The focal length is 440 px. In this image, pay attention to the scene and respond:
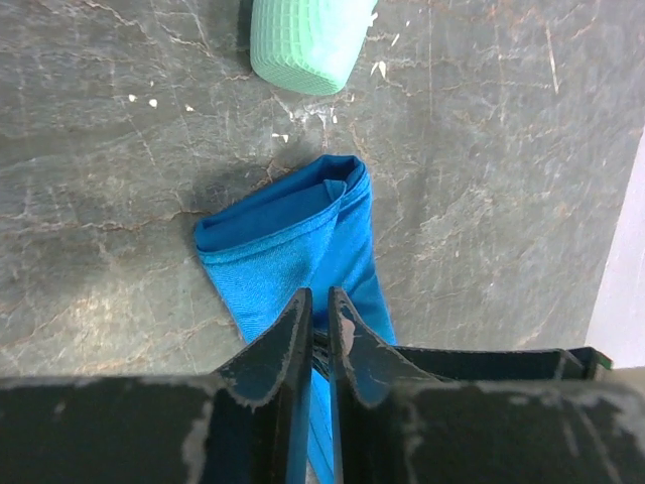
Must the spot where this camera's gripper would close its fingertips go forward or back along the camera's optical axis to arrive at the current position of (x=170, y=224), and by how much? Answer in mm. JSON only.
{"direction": "forward", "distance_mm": 20}

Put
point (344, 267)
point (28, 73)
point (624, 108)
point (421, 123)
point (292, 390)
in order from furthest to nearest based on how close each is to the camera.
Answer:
point (624, 108) > point (421, 123) > point (344, 267) > point (28, 73) > point (292, 390)

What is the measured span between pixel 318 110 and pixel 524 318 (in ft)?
1.21

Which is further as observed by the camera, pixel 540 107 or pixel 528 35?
pixel 540 107

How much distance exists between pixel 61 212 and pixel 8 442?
130 millimetres

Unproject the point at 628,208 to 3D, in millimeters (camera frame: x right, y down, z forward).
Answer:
(468, -52, 660)

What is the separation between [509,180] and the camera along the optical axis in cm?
36.0

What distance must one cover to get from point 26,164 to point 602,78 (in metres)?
0.53

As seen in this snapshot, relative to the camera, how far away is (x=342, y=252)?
0.22 metres

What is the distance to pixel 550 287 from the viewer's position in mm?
502

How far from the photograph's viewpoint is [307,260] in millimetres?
185

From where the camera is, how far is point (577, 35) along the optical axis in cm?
38.6

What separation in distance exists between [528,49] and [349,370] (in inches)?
13.37

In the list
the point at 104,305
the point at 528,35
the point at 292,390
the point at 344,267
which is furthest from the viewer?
the point at 528,35

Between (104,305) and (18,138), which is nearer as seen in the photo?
(18,138)

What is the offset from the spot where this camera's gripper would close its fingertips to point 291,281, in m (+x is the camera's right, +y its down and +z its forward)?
(-0.012, -0.002, 0.038)

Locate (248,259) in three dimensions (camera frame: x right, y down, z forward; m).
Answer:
(-0.030, 0.007, 0.175)

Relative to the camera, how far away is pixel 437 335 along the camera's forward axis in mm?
339

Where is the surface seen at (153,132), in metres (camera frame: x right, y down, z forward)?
(-0.061, -0.039, 0.156)

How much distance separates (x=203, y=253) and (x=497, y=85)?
252 millimetres

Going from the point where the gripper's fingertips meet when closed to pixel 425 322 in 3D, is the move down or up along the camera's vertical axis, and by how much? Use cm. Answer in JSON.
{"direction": "down", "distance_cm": 4.0}

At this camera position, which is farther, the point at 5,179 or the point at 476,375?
the point at 476,375

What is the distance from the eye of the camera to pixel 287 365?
8.3cm

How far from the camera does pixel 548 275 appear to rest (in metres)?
0.49

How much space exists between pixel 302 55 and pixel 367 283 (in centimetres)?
13.1

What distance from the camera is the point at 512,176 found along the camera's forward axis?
36.3 centimetres

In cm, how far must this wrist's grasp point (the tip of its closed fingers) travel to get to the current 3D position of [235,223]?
5.3
